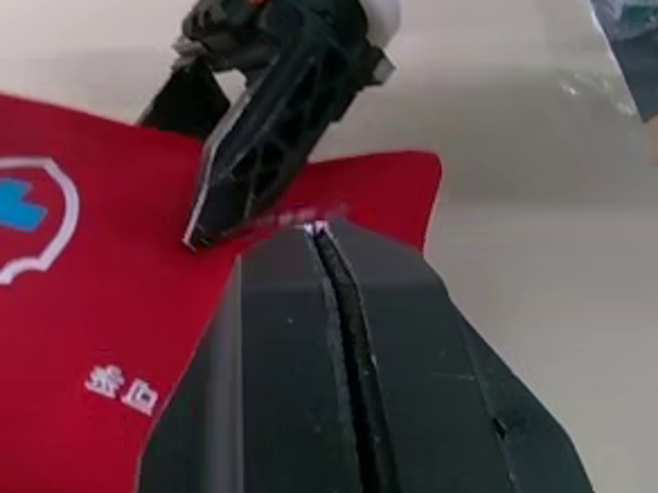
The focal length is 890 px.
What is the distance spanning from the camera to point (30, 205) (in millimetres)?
279

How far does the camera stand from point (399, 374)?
0.068 meters

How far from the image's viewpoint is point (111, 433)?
23.3 cm

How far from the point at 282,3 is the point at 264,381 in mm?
225

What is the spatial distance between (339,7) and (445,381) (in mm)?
226

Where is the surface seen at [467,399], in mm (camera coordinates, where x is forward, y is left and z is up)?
(68, -10, -11)

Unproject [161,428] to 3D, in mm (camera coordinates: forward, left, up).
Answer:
(67, 13, -14)

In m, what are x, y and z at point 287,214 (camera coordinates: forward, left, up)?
(0.280, 0.013, 0.010)

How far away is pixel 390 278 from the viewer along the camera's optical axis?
0.266ft

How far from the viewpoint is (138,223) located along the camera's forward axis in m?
0.278

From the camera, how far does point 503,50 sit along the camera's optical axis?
389mm

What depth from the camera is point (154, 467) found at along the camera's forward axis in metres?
0.065

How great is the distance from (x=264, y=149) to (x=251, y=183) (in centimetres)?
1.1

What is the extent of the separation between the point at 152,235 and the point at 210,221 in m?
0.022

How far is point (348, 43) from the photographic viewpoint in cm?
27.9

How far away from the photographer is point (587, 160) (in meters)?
0.342

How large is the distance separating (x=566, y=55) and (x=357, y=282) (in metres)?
0.332
